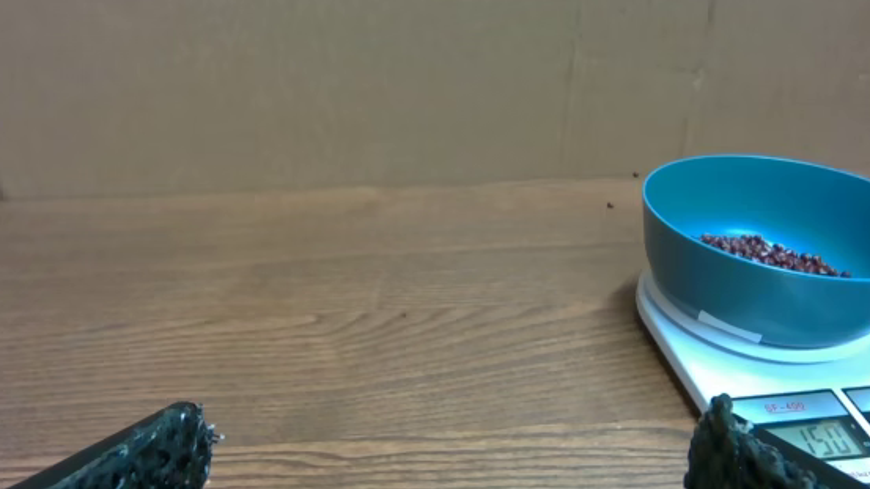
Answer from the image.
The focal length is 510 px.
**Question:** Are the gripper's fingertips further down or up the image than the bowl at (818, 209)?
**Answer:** The gripper's fingertips are further down in the image.

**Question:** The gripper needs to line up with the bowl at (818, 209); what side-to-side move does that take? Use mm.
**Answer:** Close to 262 mm to the right.

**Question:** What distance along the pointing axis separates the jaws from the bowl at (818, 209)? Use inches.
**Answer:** Approx. 10.8 in.

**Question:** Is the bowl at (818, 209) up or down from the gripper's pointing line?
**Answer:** In the end effector's frame, the vertical direction toward the bowl at (818, 209) is down.

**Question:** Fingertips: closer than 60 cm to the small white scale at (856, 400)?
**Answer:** yes

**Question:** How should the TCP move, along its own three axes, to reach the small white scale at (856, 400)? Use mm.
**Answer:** The gripper should go 224 mm to the right, 127 mm down and 147 mm forward.

